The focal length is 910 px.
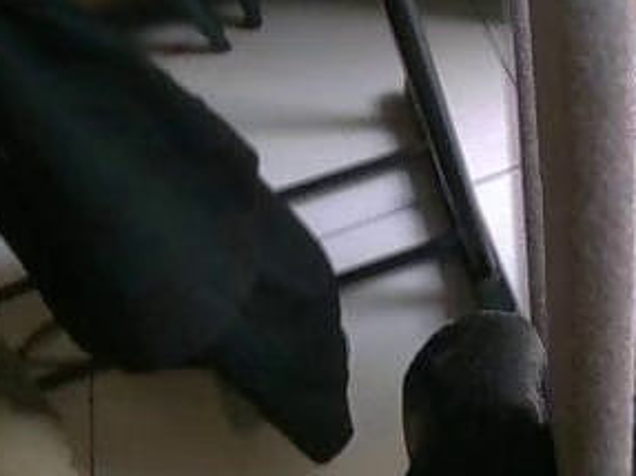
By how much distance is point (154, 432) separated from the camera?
899 mm

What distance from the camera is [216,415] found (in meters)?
0.887

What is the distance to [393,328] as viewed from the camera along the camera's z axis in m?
0.871

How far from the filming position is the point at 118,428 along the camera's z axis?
91.5cm

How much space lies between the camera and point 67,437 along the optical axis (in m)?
0.930

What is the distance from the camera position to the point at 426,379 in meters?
0.083

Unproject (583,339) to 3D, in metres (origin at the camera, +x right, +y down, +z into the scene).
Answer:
(0.017, 0.007, 0.055)

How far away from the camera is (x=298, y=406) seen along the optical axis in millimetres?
730

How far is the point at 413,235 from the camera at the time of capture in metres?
0.915

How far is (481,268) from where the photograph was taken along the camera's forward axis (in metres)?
0.828
